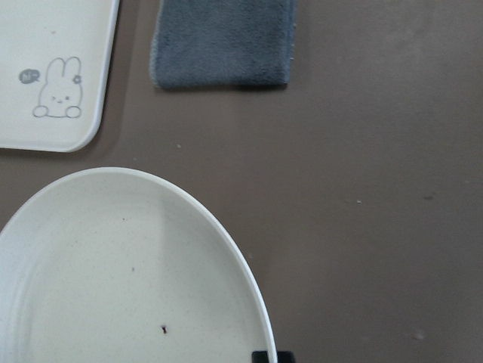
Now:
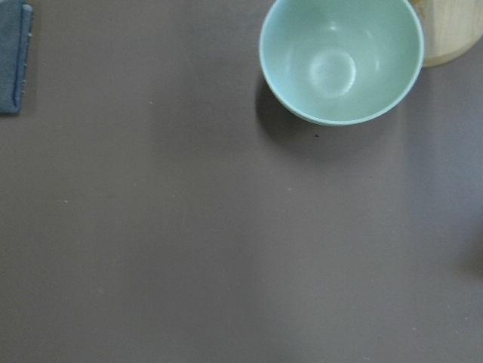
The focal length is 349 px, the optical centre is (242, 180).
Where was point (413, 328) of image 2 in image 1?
out of view
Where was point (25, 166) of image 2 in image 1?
[299, 154]
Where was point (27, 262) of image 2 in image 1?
[304, 280]
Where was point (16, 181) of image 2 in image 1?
[288, 173]
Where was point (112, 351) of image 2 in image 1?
out of view
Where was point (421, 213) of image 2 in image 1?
out of view
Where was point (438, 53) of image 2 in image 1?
out of view
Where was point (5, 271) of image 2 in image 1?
[274, 291]
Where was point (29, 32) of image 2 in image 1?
out of view
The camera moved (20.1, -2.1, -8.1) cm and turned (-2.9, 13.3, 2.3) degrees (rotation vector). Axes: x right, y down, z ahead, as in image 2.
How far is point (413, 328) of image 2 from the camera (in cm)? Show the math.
Match in image 1: out of view, so can't triangulate
Depth by eye ≈ 31.8 cm
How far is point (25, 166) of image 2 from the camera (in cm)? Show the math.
Match in image 1: (299, 154)
Lens distortion: small
Without the rotation = (299, 154) rotated by (2.9, -13.3, -2.3) degrees = (216, 136)
Shift in x = 216 − 25 = 191 px
Pixels from centre = 216 − 242 = -26 px
Depth = (focal length × move right − pixels from centre × move ahead) / shift = (349 × 20.1 − (-26) × (-8.1)) / 191 = (7014.9 − 210.6) / 191 = 6804.3 / 191 = 35.6 cm
